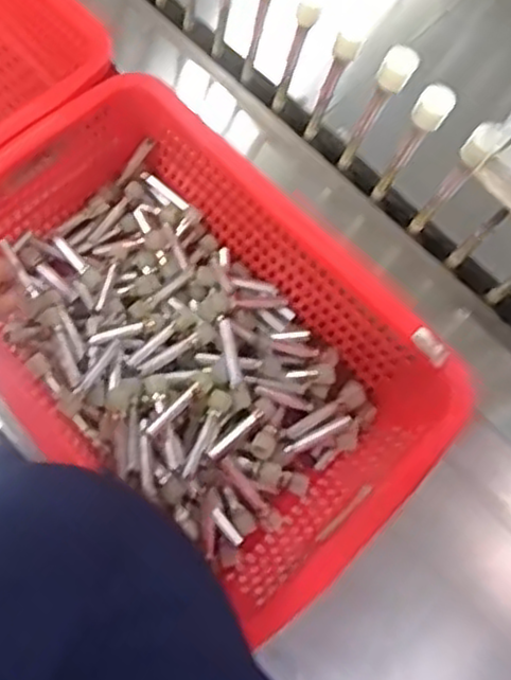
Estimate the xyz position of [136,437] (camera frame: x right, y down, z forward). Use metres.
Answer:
(-0.129, 0.100, 0.808)

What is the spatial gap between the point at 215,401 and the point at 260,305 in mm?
127

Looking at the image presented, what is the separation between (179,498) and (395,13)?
0.717 m

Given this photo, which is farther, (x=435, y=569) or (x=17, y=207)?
(x=435, y=569)

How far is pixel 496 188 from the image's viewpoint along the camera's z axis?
0.588m

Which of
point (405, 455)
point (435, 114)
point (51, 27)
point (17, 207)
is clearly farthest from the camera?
point (51, 27)

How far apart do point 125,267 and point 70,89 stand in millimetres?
223

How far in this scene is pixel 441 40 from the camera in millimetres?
998

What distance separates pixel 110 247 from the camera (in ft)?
2.891

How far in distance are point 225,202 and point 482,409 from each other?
0.351 m

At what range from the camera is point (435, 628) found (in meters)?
0.925

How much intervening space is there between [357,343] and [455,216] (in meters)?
0.198

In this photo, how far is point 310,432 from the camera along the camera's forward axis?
857mm

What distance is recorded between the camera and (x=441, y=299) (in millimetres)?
850

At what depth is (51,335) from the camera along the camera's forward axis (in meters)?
0.804

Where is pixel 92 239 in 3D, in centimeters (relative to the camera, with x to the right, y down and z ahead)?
(-20.0, -12.2, 88.2)

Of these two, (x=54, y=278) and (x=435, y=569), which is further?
(x=435, y=569)

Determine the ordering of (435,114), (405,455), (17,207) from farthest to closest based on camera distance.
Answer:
(17,207) → (405,455) → (435,114)

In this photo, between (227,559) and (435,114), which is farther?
(227,559)

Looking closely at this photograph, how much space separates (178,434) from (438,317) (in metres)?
0.306

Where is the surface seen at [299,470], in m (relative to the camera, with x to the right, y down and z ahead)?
(0.042, 0.135, 0.871)

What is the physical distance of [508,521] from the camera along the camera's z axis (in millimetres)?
917

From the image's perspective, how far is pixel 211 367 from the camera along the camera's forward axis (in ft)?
2.731
